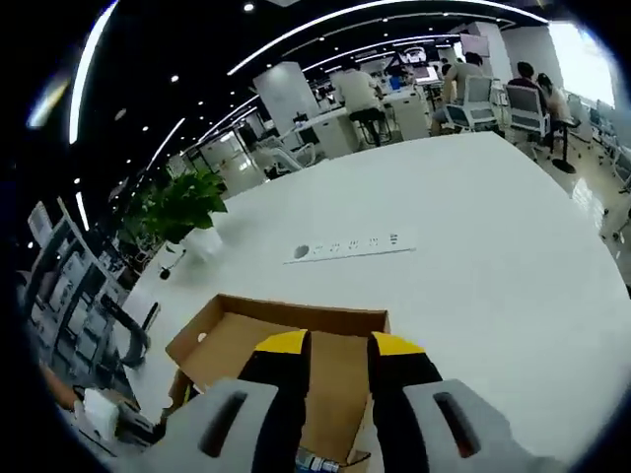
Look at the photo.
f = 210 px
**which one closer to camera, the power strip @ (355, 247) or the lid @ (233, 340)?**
the lid

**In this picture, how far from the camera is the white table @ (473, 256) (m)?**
0.287 m or so.

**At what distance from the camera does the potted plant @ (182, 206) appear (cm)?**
The camera is 54.0 cm from the potted plant @ (182, 206).

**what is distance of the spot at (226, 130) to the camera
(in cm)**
511.6 cm.

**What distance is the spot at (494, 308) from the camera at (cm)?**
That's 21.1 cm.

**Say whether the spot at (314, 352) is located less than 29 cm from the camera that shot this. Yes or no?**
Yes.

